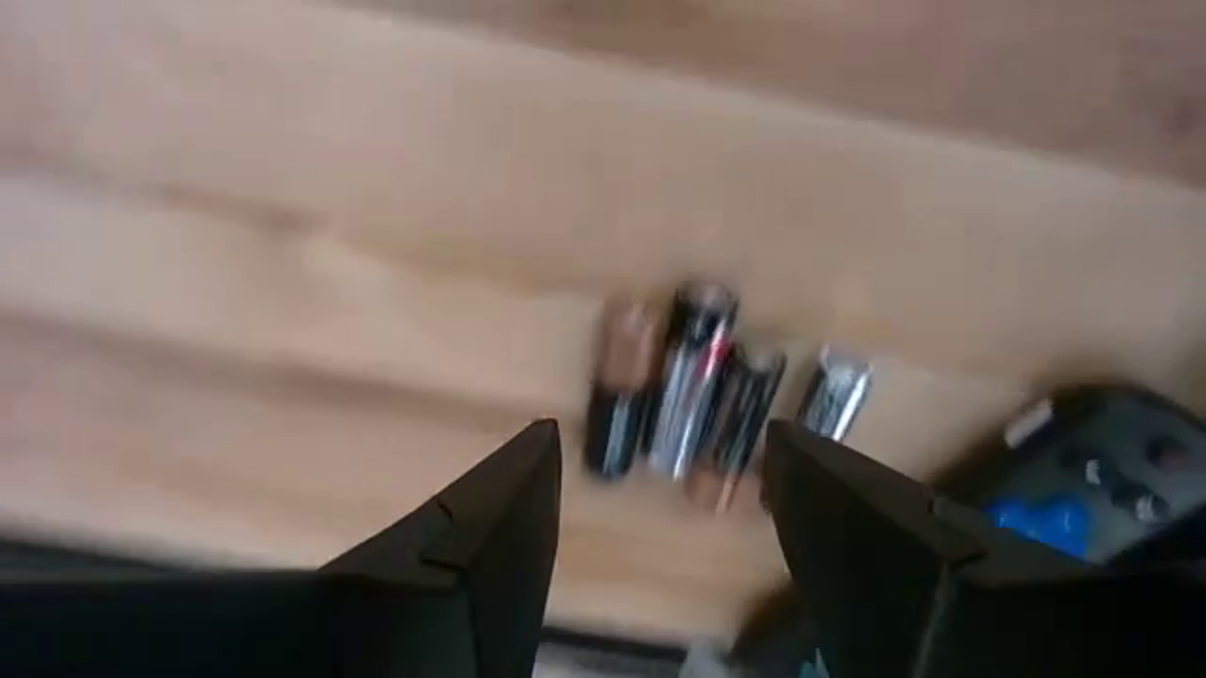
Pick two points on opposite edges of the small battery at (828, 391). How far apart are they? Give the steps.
Physical span ~ 1.4 cm
Edge pixels: (808, 384), (861, 404)
Span in pixels = sqrt((861 - 808)**2 + (404 - 384)**2) = 57 px
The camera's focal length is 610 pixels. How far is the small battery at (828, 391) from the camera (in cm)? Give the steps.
Distance from the camera = focal length * physical span / span in pixels = 610 * 1.4 / 57 = 15.0 cm
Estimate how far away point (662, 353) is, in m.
0.15
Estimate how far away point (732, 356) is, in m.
0.15
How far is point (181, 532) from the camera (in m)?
0.20
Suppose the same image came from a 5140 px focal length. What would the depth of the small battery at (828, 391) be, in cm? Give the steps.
Distance from the camera = focal length * physical span / span in pixels = 5140 * 1.4 / 57 = 126.2 cm
